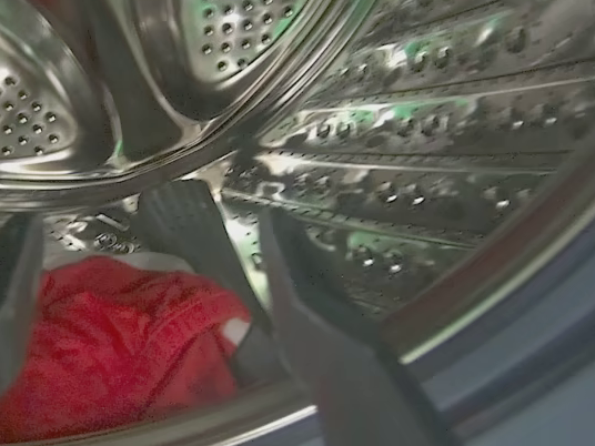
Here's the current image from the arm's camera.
From where the picture was taken, the red garment near (112, 347) is about 26 cm away.
The segment joining the spot at (585, 259) and the spot at (594, 286) has a length of 1 cm.
The estimated depth of the spot at (104, 401) from the camera is 24 cm.
The actual distance between the red garment near (112, 347) and the spot at (551, 264) is close to 19 cm.
From the spot at (545, 352) to the spot at (104, 401) it is 17 cm.
The spot at (483, 316) and the spot at (108, 406) sit about 15 cm from each other.
